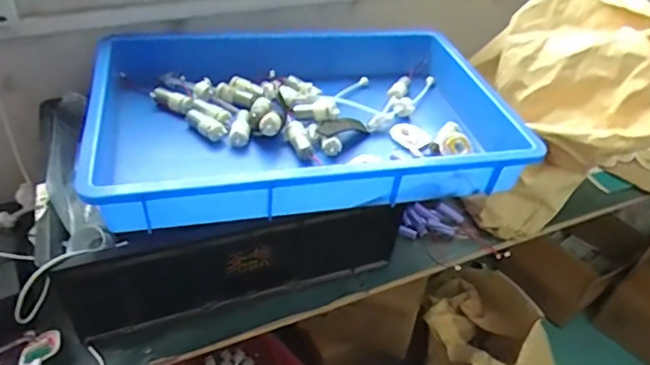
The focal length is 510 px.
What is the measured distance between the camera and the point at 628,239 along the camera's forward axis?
1823mm

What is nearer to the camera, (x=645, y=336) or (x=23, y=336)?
(x=23, y=336)

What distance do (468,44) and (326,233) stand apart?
2.430ft

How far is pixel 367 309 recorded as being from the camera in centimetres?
111.3

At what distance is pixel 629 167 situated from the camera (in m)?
1.08

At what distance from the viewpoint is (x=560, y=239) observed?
6.275ft

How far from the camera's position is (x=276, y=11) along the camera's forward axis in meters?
0.93

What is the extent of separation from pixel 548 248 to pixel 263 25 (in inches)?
46.36

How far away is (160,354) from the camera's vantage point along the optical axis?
68.3 centimetres

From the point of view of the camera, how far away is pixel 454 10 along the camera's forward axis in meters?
1.14

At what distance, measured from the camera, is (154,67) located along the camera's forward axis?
845 mm

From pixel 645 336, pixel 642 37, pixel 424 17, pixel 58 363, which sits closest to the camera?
pixel 58 363

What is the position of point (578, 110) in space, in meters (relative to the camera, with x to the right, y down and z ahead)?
(0.423, -0.120, 0.861)

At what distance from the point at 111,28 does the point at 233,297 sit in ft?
1.59

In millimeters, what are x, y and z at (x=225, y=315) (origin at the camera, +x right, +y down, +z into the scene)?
(-140, 187, 723)

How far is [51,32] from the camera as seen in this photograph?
80.1 centimetres

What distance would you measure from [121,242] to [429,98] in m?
0.55

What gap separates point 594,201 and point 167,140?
83.1cm

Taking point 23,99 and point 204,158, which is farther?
point 23,99

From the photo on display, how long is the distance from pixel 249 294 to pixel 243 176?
0.23 m

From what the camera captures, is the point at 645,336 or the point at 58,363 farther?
the point at 645,336

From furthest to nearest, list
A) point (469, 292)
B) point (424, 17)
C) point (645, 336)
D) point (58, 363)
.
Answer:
point (645, 336), point (469, 292), point (424, 17), point (58, 363)

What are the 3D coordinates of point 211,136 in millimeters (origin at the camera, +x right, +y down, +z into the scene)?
(-163, -66, 739)
